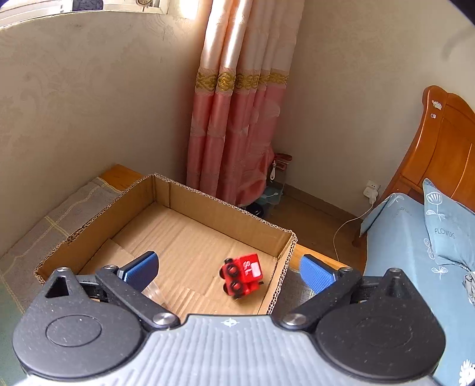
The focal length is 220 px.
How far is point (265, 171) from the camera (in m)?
1.07
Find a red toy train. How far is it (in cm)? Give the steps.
Location: (242, 274)
Opposite edges: (236, 257), (246, 295)
Apparent size = √((246 − 236)² + (295 − 257)²) = 39 px
Physical size ≈ 5.2 cm
Depth = focal length × physical size / apparent size = 220 × 5.2 / 39 = 29.3 cm
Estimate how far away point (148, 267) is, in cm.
11.4
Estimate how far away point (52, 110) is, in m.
0.26
